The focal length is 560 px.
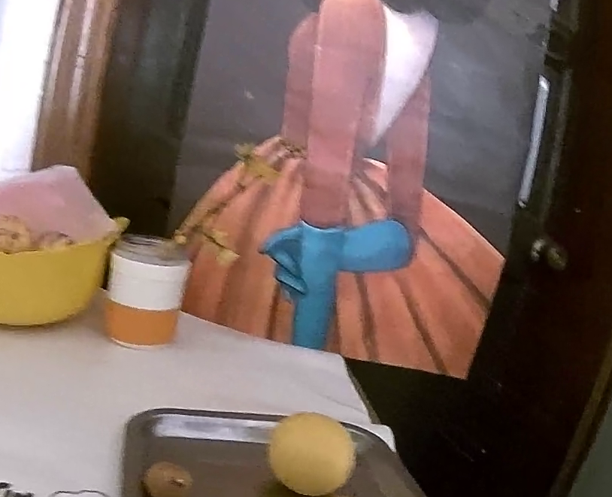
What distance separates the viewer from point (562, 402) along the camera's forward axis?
0.905 metres

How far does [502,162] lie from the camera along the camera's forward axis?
965mm

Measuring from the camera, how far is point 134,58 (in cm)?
83.8

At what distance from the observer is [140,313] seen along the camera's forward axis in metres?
0.539

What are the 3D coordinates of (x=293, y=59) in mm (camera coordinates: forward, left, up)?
(880, 10, 312)

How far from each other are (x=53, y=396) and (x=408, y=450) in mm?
802

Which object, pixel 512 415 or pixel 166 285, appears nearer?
pixel 166 285

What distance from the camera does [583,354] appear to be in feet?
2.906

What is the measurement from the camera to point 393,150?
92.8 cm

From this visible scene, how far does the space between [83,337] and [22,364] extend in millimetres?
104

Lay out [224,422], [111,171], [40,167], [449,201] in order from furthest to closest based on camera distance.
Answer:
[449,201], [111,171], [40,167], [224,422]

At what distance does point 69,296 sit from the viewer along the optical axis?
523 mm

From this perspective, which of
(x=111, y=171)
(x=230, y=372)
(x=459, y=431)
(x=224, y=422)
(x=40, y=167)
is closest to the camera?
(x=224, y=422)

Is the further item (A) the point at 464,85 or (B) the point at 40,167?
(A) the point at 464,85

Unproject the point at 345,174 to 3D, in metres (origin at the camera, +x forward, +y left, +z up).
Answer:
(0.922, -0.067, 0.124)

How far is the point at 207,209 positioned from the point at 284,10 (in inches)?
14.17

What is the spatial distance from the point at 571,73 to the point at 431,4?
0.301 metres

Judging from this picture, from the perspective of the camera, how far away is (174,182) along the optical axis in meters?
0.882

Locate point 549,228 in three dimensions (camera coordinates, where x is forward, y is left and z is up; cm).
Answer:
(99.9, -46.6, 5.7)

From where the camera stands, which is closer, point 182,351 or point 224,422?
point 224,422

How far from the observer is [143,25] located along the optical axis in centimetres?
83.5

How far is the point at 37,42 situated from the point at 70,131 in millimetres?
131

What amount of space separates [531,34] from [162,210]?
74.9cm
